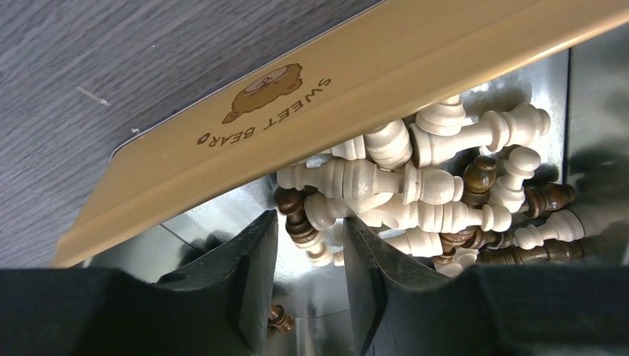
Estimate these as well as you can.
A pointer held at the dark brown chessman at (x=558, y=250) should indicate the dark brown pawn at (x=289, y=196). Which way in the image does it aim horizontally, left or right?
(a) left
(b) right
(a) left
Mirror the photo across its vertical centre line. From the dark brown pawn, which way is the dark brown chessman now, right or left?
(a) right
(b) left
(b) left
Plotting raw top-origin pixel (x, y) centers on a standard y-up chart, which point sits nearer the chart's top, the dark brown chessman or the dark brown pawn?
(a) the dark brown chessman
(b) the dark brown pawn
(a) the dark brown chessman
